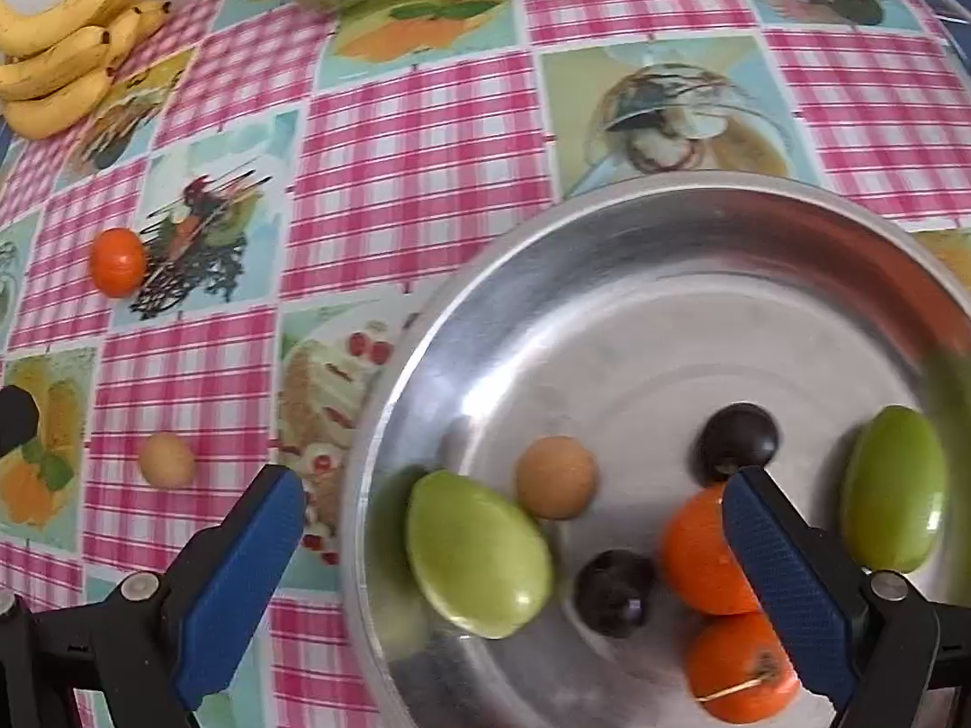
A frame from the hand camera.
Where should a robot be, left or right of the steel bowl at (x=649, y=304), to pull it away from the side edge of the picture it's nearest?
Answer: left
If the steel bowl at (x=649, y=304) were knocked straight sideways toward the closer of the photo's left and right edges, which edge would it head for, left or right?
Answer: right
